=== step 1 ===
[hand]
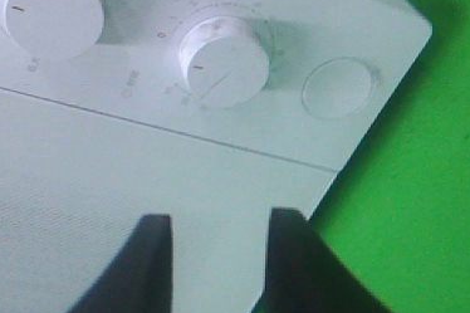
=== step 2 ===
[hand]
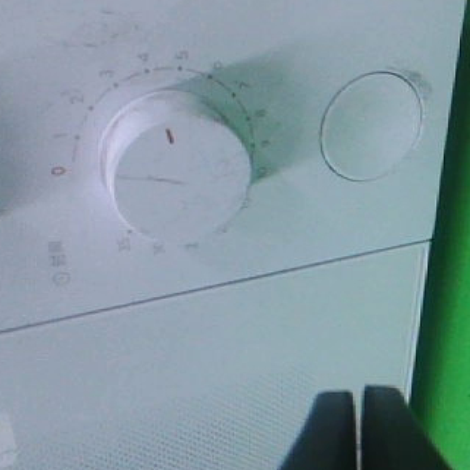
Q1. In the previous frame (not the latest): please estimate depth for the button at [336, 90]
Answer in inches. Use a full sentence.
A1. From where the picture was taken, the button at [336, 90] is about 11.5 inches away.

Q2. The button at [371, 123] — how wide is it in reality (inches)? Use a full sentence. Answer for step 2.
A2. The width across the button at [371, 123] works out to 1.3 inches.

